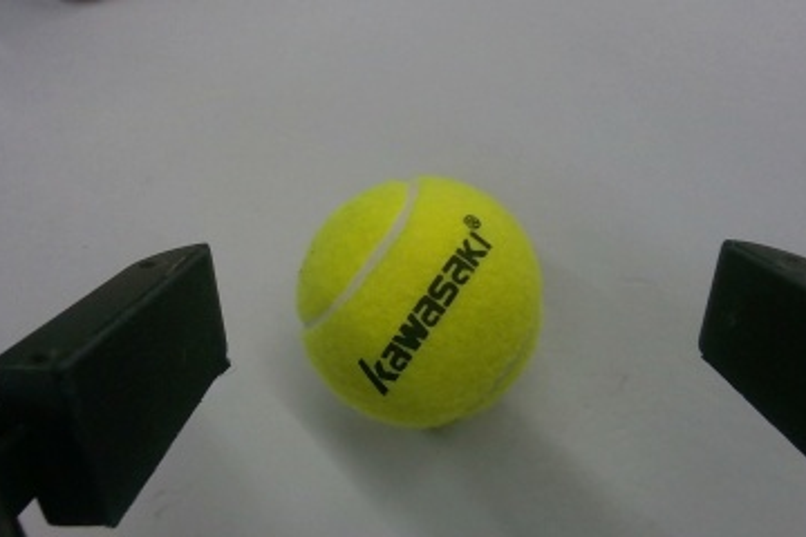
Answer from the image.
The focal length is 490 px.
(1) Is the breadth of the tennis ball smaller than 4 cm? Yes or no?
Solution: no
